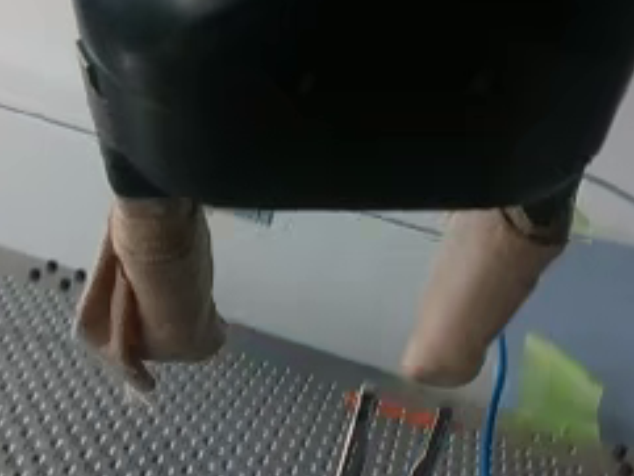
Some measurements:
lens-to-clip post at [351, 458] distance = 29.3 centimetres
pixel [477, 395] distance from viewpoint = 73.0 centimetres
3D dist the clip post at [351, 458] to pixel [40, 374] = 33.9 centimetres
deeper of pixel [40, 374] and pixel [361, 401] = pixel [40, 374]
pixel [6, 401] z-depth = 51.5 centimetres
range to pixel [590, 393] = 73.2 centimetres
